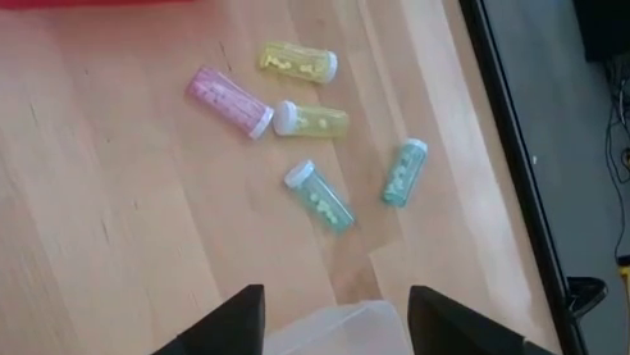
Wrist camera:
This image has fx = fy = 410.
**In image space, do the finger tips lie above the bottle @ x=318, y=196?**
No.

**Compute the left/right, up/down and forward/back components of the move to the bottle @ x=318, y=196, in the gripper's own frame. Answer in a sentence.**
The gripper should go 1 millimetre to the right, 35 millimetres down and 223 millimetres forward.

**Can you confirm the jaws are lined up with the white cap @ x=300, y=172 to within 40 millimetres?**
Yes

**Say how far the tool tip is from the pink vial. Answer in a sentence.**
The fingertips are 237 millimetres from the pink vial.

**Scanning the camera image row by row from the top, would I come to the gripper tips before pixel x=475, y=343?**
Yes.

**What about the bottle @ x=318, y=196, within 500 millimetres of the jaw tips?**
Yes

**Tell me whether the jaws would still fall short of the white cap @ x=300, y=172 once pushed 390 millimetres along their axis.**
No

